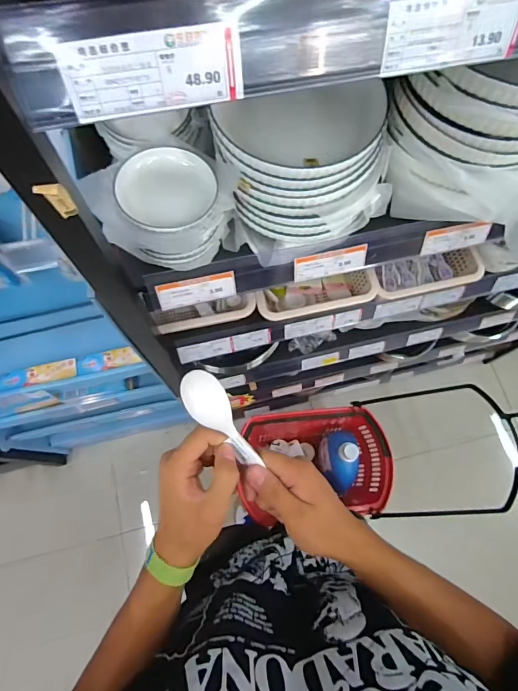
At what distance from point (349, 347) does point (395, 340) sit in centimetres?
12.4

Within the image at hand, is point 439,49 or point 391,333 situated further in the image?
point 391,333

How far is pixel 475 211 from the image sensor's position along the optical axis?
0.466 m

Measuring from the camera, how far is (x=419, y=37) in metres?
0.247

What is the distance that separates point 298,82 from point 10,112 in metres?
0.168

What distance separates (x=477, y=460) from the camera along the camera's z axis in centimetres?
162.6

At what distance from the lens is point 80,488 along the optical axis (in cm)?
167.8

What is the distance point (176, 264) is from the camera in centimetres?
45.7

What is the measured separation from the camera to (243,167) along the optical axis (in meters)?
0.395

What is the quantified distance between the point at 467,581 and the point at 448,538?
183 mm

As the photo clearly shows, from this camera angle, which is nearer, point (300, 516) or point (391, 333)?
point (300, 516)

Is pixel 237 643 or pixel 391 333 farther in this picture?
pixel 391 333

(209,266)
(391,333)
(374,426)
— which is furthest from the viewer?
(374,426)

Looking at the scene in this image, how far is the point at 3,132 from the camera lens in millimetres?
225

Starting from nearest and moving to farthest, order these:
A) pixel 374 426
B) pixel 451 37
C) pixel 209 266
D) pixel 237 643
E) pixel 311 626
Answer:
pixel 451 37, pixel 237 643, pixel 311 626, pixel 209 266, pixel 374 426

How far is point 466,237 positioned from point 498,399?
141.0 centimetres

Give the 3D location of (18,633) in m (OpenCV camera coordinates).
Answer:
(-1.028, 1.229, 1.685)

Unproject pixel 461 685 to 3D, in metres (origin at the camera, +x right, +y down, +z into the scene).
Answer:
(0.138, 0.231, 0.268)

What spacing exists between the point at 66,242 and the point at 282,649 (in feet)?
1.228

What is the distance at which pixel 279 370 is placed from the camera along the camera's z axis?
41.34 inches

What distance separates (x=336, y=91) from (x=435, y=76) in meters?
0.094

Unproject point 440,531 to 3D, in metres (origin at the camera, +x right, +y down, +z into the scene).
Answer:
(0.859, 0.878, 1.868)

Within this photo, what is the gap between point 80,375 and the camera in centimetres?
81.0
